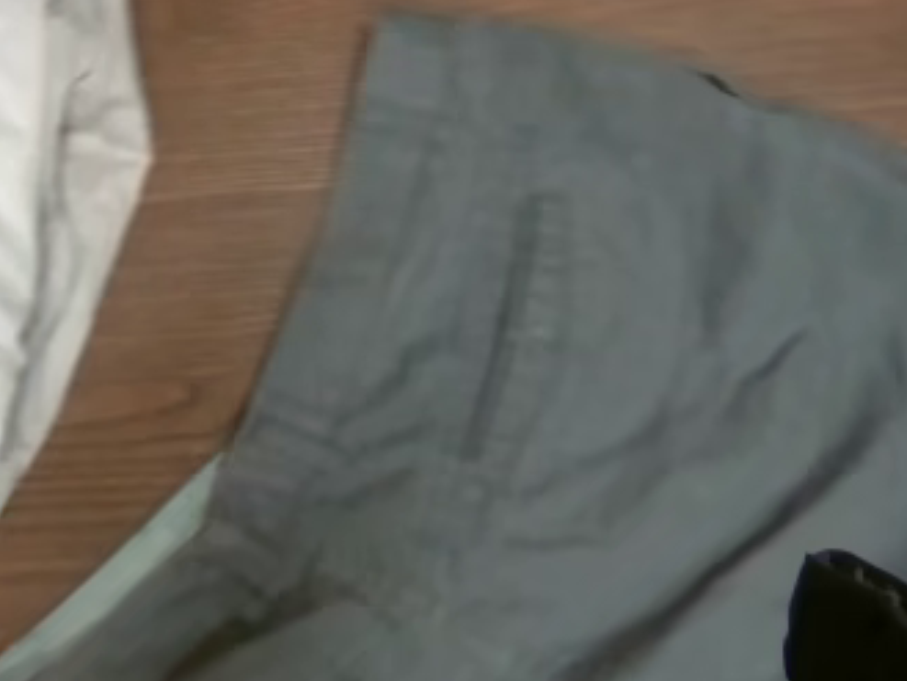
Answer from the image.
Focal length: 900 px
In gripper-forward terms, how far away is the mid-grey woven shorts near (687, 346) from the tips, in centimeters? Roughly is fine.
30
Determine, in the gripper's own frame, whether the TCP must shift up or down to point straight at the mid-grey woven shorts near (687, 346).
down
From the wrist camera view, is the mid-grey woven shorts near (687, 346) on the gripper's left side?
No.
